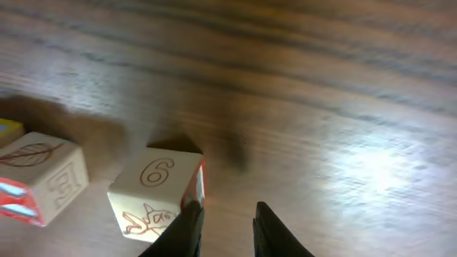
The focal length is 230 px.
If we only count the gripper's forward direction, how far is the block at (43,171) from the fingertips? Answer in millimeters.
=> 14 millimeters
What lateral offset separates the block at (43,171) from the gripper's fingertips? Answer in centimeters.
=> 8.2 centimeters to the left
